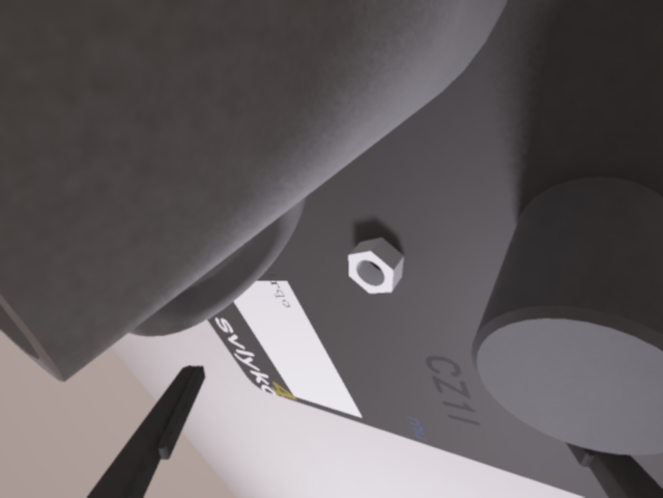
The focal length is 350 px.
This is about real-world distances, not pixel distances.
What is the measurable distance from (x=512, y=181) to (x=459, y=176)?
1.5cm

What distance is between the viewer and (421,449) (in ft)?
0.720

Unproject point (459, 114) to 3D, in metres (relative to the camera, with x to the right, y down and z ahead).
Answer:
(0.036, -0.038, 0.098)

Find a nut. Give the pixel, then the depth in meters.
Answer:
(372, 274), 0.147 meters

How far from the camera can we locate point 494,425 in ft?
0.542

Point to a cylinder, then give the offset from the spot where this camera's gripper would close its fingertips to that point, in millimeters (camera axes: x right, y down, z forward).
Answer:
(581,317), offset (29, -25, -46)

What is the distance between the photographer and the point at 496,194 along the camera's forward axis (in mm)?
105

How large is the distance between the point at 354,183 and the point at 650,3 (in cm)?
8.6

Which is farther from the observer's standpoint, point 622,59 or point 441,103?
point 441,103

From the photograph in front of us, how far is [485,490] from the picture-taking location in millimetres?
205

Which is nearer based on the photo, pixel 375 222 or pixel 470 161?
pixel 470 161

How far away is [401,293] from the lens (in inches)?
5.90

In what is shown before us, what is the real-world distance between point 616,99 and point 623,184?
19mm

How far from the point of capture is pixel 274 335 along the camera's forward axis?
240 mm

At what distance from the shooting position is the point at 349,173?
0.427 ft

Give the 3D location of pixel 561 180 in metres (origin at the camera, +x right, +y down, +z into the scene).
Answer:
(0.061, -0.018, 0.093)

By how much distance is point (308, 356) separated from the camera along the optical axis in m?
0.229

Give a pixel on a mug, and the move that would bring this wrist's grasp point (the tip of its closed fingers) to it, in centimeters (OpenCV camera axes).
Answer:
(188, 146), offset (-1.9, -4.2, -8.0)

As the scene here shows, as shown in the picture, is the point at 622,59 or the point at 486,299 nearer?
the point at 622,59
